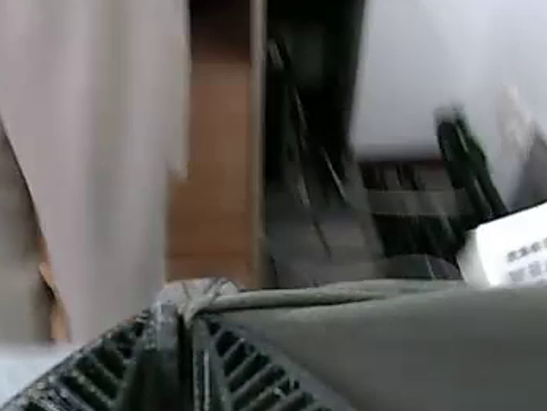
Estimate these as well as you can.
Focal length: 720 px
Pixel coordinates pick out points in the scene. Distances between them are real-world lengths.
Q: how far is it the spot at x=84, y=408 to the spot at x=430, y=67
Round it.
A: 6 ft
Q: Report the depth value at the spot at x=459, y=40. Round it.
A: 5 ft
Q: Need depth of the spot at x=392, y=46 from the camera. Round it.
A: 6 ft
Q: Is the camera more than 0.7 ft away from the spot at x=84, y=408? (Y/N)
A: N
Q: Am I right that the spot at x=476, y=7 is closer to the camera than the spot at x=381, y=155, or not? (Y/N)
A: Y
